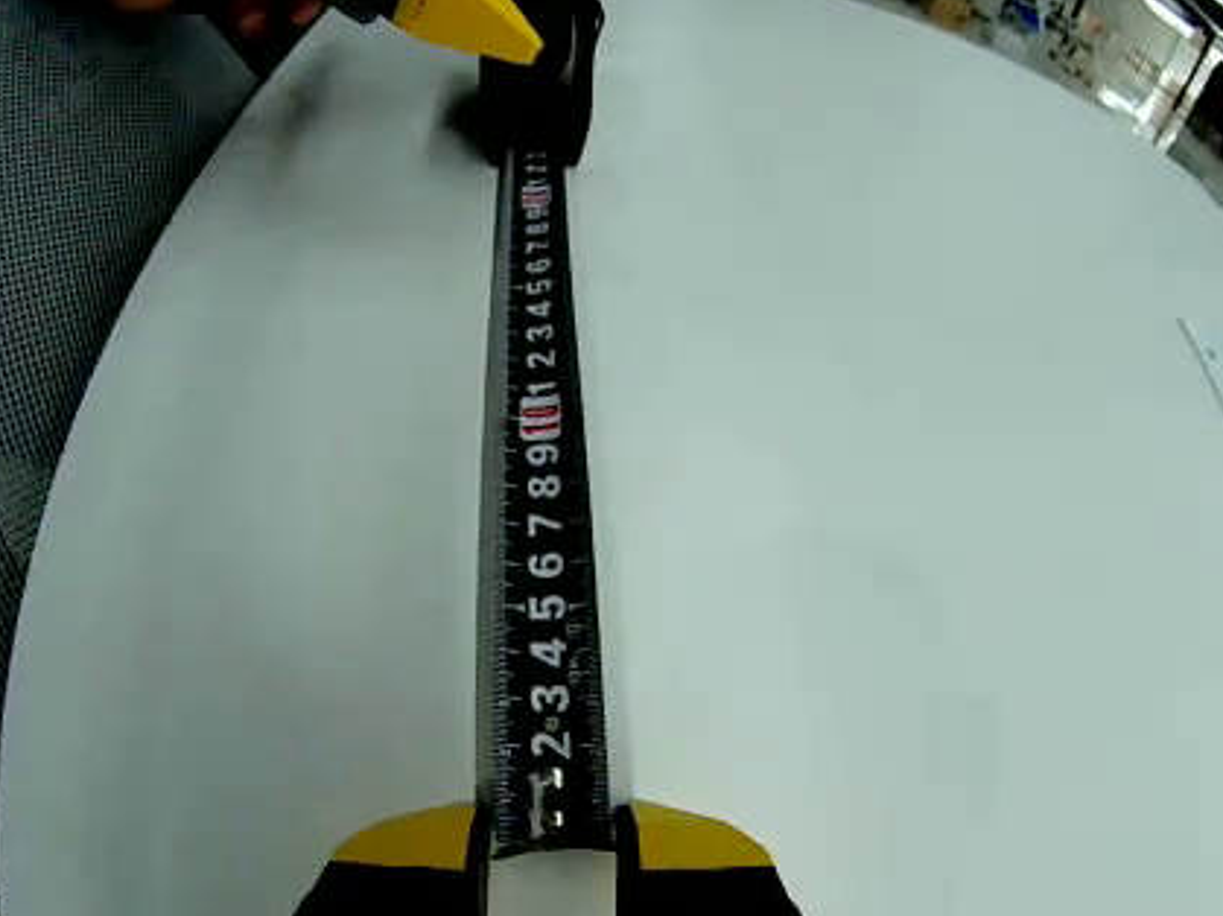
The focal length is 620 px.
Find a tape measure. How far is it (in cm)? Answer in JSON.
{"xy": [541, 675], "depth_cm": 11.8}
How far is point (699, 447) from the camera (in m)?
0.167
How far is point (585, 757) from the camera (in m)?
0.111
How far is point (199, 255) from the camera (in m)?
0.200
